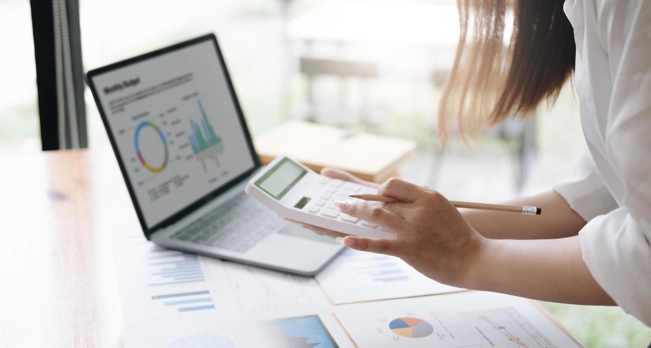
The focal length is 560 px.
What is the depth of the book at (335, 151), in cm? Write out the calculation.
Opposite edges: (256, 137), (405, 161)
True size ~ 34.6 cm
Size in pixels = sqrt((405 - 256)**2 + (161 - 137)**2) = 151 px
Distance = focal length * true size / size in pixels = 560 * 34.6 / 151 = 128.3 cm
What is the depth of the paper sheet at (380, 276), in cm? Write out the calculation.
Opposite edges: (332, 302), (464, 289)
True size ~ 19.9 cm
Size in pixels = sqrt((464 - 332)**2 + (302 - 289)**2) = 133 px
Distance = focal length * true size / size in pixels = 560 * 19.9 / 133 = 83.8 cm
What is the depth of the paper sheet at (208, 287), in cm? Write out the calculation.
Opposite edges: (120, 301), (315, 280)
True size ~ 27.4 cm
Size in pixels = sqrt((315 - 120)**2 + (301 - 280)**2) = 196 px
Distance = focal length * true size / size in pixels = 560 * 27.4 / 196 = 78.3 cm
